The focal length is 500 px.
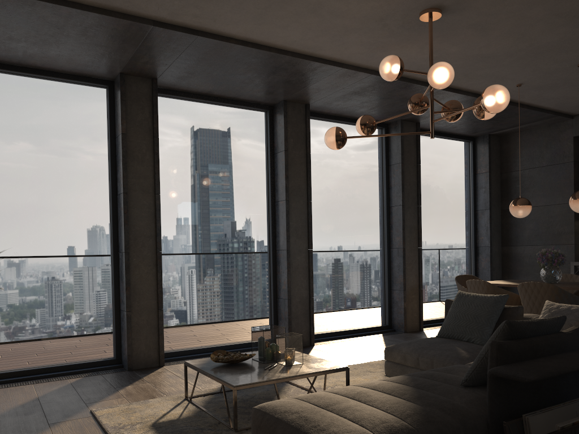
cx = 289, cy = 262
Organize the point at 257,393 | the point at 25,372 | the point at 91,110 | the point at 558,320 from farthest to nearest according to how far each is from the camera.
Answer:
1. the point at 91,110
2. the point at 25,372
3. the point at 257,393
4. the point at 558,320

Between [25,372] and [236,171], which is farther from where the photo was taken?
[236,171]

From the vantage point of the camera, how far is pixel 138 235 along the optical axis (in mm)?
5139

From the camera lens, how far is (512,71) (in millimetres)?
5342

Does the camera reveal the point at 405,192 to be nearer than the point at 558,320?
No

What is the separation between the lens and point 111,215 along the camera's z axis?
5222 mm

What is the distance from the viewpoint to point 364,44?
4.58 metres

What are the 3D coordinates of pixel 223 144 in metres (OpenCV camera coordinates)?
(-0.78, -1.40, 5.92)

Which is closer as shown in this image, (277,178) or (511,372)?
(511,372)

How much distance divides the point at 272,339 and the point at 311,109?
12.1 feet

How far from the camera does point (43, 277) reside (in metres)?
4.92

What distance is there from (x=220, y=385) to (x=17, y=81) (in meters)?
3.49

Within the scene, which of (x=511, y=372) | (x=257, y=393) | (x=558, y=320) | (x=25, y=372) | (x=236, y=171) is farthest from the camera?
(x=236, y=171)

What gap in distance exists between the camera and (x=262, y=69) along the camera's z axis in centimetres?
499

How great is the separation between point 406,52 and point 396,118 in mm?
2218

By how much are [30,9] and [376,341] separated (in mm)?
5034

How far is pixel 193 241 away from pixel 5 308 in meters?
2.00

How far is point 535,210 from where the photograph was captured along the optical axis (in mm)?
7702

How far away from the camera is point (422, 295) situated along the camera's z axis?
23.7 ft

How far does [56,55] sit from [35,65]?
0.40 m

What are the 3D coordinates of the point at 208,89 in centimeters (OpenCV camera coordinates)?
(-90, -193, 555)

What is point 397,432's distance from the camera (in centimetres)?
224

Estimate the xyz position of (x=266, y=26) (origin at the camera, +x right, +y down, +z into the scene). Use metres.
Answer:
(-0.20, -1.97, 4.17)
